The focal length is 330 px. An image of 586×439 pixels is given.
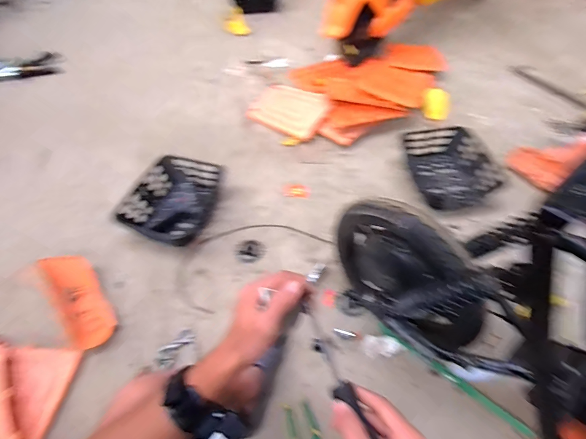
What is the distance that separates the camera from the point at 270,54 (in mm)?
2224

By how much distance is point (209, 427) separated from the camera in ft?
1.17

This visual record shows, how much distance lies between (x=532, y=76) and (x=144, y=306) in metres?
1.98

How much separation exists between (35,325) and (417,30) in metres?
2.01

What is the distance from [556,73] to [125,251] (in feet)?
6.96

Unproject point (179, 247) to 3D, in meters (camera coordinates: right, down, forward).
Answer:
(-0.370, 0.093, 1.075)

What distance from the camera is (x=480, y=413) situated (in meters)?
0.72

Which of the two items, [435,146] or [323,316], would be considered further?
[435,146]

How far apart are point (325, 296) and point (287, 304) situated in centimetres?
61.5

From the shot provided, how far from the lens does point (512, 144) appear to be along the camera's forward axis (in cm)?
131.0

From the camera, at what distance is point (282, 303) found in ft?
1.13

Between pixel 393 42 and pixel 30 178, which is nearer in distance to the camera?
pixel 30 178

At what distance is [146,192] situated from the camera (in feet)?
3.67

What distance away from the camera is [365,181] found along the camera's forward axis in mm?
1228

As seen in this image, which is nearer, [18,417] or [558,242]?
[558,242]

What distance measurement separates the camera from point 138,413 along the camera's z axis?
13.87 inches

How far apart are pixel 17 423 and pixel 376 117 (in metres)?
1.42

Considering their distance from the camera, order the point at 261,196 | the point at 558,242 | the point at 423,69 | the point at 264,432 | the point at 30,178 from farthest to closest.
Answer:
the point at 423,69
the point at 30,178
the point at 261,196
the point at 264,432
the point at 558,242

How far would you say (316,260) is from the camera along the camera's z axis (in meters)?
1.03

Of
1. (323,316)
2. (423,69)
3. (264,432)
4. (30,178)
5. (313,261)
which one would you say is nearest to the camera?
(264,432)

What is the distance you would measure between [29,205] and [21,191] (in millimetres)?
64

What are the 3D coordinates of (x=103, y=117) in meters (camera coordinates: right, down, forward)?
(-0.797, -0.430, 1.388)

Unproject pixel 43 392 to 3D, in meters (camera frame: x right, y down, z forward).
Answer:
(-0.605, 0.419, 0.799)
